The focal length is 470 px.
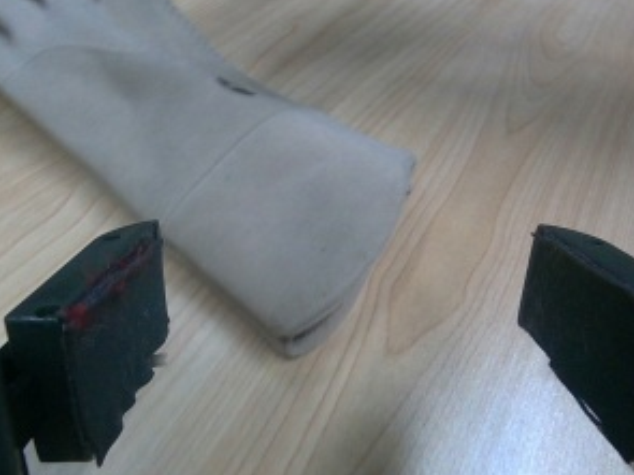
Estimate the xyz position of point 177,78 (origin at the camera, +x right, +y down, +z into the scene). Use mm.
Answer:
(-49, -56, 162)

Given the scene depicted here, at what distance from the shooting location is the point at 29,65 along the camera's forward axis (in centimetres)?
17.6

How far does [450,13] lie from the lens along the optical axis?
280mm

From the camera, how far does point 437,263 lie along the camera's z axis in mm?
167

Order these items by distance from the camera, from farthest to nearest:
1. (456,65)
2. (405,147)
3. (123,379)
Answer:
(456,65), (405,147), (123,379)

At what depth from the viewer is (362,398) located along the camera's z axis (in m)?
0.136

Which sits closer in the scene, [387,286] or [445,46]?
[387,286]

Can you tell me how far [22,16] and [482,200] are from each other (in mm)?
199

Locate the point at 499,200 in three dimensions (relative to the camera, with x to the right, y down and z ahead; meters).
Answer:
(0.073, -0.015, 0.189)

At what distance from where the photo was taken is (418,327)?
0.151 m

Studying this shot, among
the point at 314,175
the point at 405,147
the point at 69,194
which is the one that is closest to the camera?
the point at 314,175

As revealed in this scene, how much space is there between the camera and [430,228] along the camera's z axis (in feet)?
0.581

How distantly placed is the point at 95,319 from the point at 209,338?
7.6 centimetres

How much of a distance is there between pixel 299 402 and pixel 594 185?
15.4cm

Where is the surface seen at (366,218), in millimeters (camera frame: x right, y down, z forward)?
(16, -6, 149)

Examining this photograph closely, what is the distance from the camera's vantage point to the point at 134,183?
6.32 inches

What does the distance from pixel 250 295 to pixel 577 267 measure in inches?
3.56

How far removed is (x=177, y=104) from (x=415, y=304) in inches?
4.18

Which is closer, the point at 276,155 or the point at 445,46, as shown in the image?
the point at 276,155

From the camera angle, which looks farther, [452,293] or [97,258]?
[452,293]

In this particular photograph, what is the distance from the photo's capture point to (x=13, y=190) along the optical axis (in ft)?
0.567

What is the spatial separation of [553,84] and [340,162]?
6.08 inches

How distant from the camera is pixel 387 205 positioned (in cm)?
15.2
